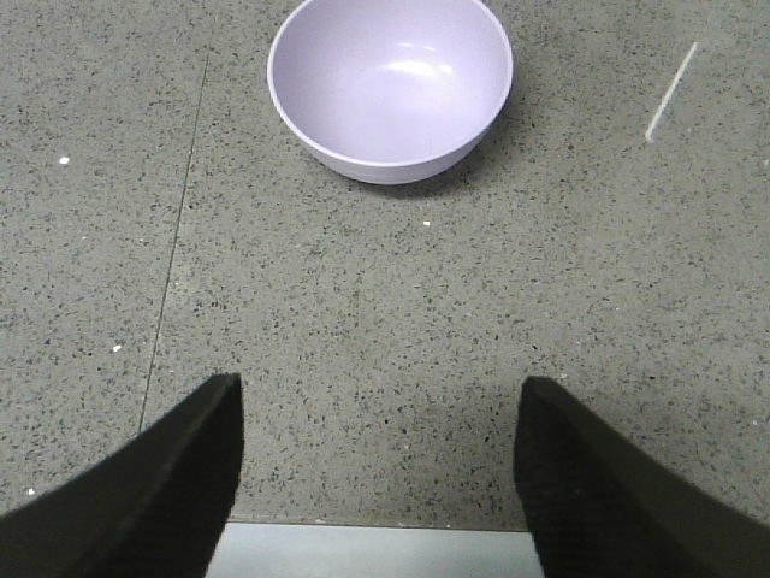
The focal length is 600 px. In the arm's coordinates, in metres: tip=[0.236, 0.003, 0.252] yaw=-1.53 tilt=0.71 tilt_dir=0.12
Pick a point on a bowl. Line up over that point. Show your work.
Bowl: at (389, 87)
Where the gripper would land: (400, 455)
Error right in the image ~ -0.008 m
Error up in the image ~ 0.221 m
Image right, in the arm's axes = (cos(yaw), sin(yaw)) = (cos(-1.53), sin(-1.53)) = (0.041, -0.999)
Image up, in the arm's axes = (-sin(yaw), cos(yaw)) = (0.999, 0.041)
Move = error right * image right + error up * image up = -0.008 * (0.041, -0.999) + 0.221 * (0.999, 0.041) = (0.220, 0.017) m
Target = tip + move = (0.236, 0.003) + (0.220, 0.017) = (0.456, 0.020) m
Distance to move = sqrt(0.220**2 + 0.017**2) = 0.221 m
Lined up already (within 0.02 m)? 0.221 >= 0.02, so no
